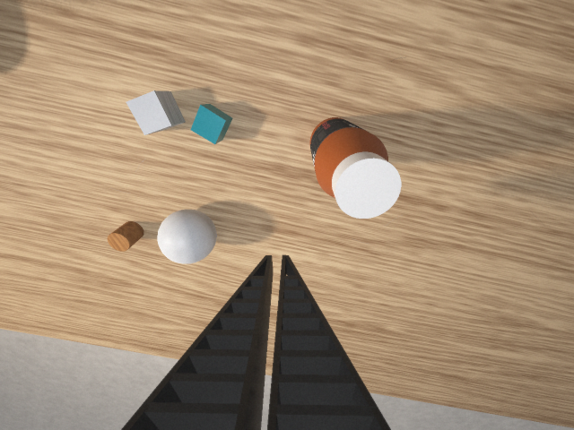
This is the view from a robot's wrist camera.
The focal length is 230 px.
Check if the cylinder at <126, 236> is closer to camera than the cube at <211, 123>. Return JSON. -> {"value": false}
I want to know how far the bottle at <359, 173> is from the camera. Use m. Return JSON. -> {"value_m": 0.104}
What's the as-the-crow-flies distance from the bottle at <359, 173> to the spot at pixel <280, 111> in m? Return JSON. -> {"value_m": 0.133}
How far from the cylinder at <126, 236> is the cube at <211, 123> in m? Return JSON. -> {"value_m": 0.159}
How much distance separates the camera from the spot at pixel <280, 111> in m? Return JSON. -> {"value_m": 0.208}
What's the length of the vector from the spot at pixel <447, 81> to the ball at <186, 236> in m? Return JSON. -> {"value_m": 0.262}
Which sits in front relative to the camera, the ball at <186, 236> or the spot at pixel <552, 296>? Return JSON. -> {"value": "ball at <186, 236>"}
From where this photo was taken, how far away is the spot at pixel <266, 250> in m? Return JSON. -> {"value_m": 0.279}
